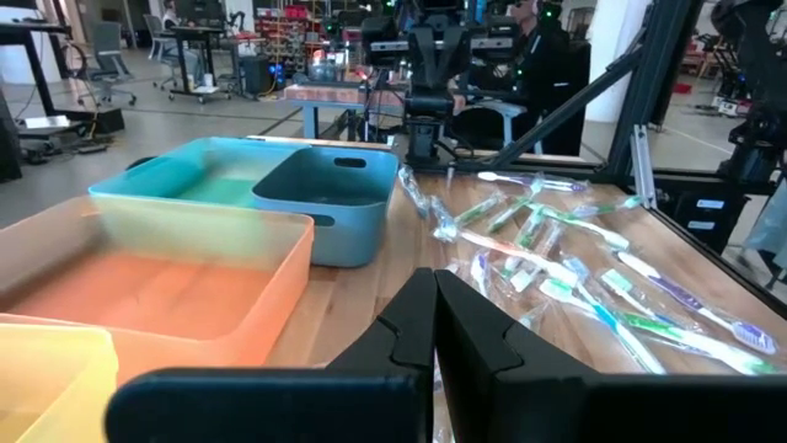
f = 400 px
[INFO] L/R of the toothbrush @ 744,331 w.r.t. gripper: right
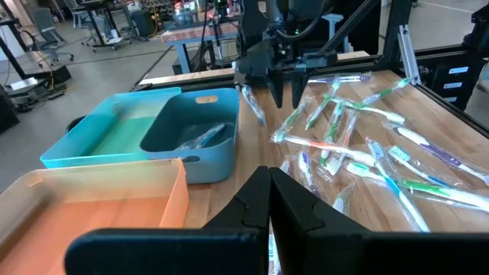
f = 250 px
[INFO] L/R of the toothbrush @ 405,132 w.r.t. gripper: right
